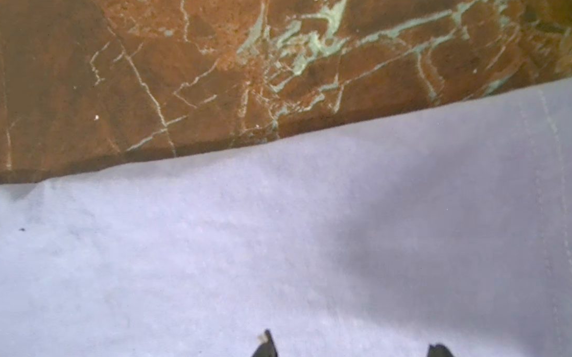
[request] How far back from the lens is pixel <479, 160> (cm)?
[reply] Depth: 10.7 centimeters.
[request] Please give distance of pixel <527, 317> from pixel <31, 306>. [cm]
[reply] My estimate is 19.6 centimeters.
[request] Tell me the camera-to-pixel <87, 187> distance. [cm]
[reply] About 15.8 centimeters from the camera.
